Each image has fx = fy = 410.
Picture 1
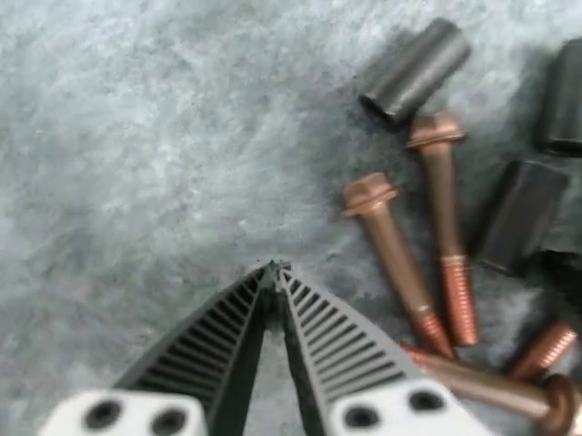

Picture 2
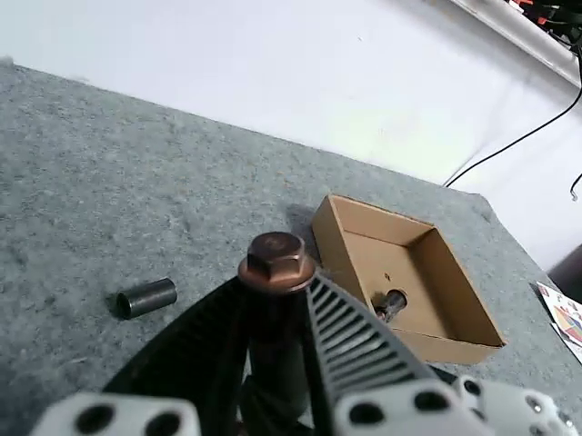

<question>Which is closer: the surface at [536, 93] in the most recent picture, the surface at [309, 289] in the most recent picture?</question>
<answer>The surface at [309, 289] in the most recent picture.</answer>
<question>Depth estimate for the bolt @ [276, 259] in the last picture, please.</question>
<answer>0.11 meters.</answer>
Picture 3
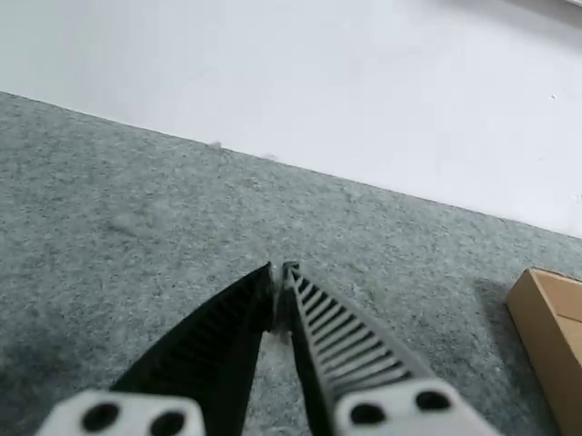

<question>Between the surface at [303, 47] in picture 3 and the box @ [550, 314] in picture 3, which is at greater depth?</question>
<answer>The surface at [303, 47] in picture 3.</answer>
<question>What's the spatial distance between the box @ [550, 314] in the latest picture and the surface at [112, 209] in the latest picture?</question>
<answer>0.34 meters.</answer>
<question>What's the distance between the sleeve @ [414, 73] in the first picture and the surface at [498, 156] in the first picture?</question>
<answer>0.04 meters.</answer>
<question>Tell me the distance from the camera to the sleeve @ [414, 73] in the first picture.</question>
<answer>0.12 meters.</answer>
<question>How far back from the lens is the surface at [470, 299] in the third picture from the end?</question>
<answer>0.13 meters.</answer>
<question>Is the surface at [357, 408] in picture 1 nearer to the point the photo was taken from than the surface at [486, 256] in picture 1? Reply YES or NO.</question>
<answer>YES.</answer>
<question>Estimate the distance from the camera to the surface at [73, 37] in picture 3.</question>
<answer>0.39 meters.</answer>
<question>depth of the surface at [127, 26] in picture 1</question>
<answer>0.15 meters.</answer>
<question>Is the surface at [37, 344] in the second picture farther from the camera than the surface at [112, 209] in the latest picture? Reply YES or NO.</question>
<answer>NO.</answer>
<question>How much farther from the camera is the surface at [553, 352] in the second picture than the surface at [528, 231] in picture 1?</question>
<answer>0.35 meters.</answer>
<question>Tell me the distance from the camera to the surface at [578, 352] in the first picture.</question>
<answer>0.13 meters.</answer>
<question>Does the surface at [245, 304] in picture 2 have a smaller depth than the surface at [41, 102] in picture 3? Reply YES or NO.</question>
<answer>YES.</answer>
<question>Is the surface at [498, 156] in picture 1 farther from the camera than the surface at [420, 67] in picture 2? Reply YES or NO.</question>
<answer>NO.</answer>
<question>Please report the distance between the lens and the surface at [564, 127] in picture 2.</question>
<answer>0.70 meters.</answer>
